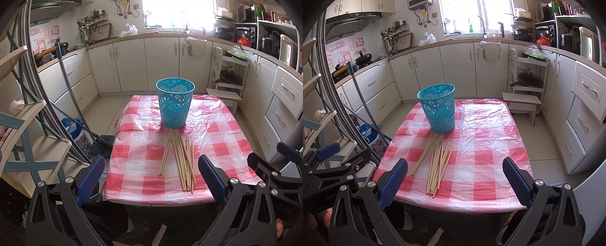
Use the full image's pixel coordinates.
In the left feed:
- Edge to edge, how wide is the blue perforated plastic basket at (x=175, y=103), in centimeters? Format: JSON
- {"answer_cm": 10.9}
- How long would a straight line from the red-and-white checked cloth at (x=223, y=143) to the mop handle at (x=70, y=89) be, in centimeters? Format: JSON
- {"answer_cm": 69.9}
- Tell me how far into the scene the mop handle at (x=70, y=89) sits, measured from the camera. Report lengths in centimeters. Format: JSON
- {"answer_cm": 44.7}
